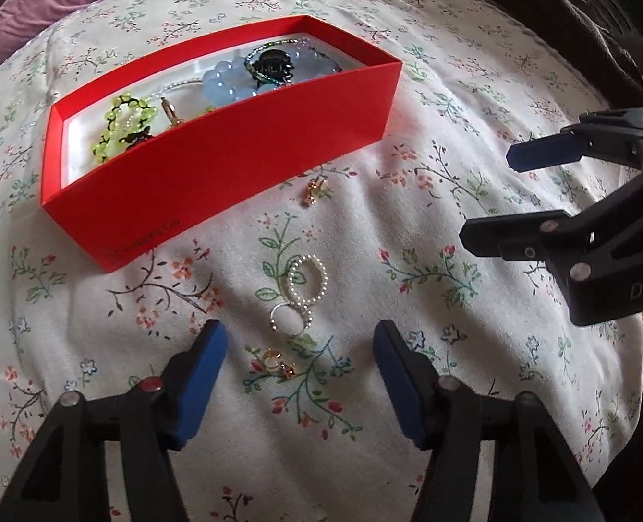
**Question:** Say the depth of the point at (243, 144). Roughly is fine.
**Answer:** 11 centimeters

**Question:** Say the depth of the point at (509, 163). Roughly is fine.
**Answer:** 16 centimeters

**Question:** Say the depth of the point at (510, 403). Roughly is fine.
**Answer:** 7 centimeters

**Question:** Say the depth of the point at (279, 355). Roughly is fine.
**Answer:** 12 centimeters

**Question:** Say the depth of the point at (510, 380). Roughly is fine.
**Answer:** 11 centimeters

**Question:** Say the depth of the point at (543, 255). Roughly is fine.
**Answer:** 9 centimeters

